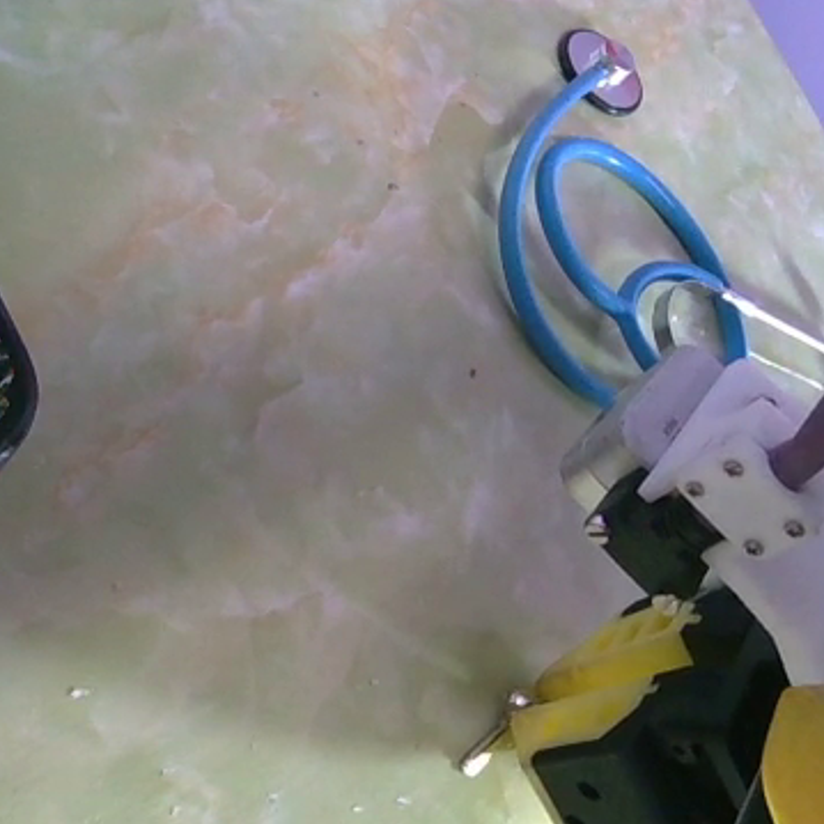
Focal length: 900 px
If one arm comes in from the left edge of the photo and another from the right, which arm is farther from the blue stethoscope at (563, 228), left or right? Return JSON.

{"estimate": "left"}

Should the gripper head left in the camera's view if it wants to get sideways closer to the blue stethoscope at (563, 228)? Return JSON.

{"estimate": "no"}

